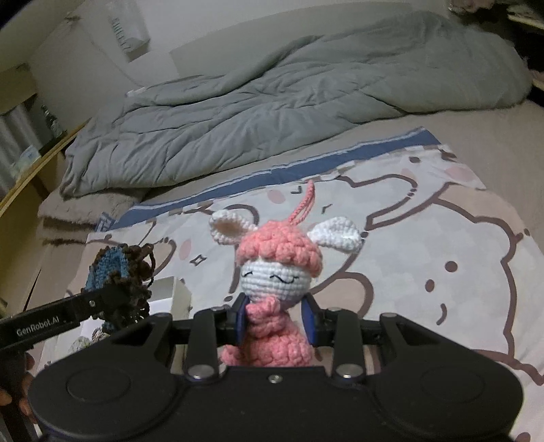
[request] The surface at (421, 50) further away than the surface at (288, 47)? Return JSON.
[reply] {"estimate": false}
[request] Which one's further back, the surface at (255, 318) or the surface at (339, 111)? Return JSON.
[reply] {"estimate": "surface at (339, 111)"}
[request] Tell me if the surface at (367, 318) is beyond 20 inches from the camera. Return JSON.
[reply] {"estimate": false}
